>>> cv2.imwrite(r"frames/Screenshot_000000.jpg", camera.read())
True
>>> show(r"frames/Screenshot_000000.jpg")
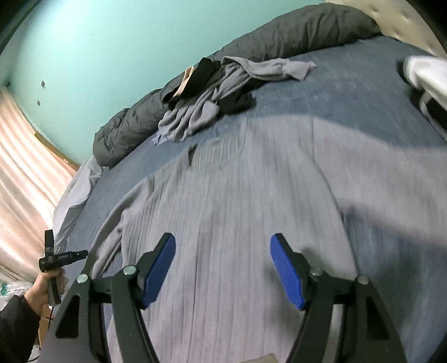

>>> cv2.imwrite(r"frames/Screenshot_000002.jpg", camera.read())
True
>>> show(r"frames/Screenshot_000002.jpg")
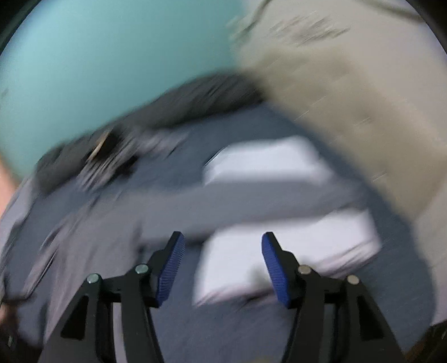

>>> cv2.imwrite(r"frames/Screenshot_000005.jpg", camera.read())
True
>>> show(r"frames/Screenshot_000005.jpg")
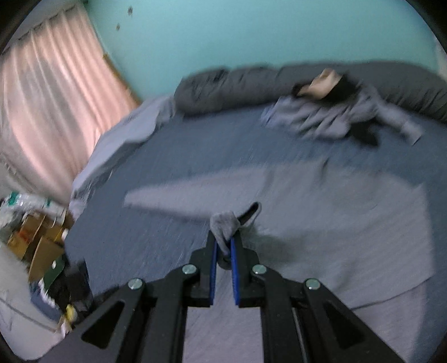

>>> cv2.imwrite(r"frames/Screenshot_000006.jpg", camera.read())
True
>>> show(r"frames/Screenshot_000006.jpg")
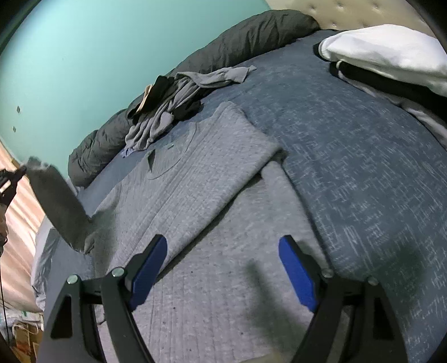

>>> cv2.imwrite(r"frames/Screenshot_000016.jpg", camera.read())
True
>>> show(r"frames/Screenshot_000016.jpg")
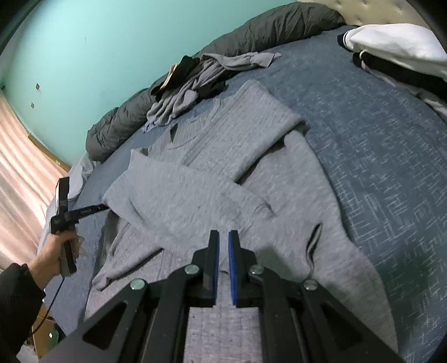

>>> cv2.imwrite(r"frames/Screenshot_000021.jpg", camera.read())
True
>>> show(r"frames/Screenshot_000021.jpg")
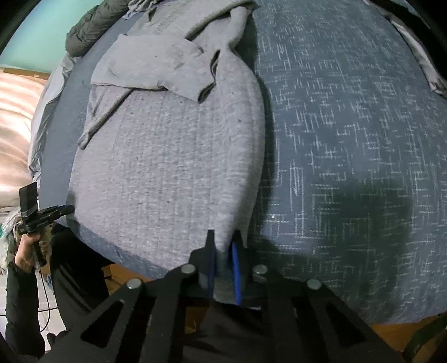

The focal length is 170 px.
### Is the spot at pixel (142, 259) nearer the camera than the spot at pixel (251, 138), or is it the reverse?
The spot at pixel (251, 138)

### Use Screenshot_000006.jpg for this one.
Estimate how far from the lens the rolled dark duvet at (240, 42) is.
~60.0 centimetres

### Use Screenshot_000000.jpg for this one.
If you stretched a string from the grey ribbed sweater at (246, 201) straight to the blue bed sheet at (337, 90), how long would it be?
~35.4 centimetres

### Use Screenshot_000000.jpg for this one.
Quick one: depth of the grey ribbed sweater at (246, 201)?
~23.8 centimetres

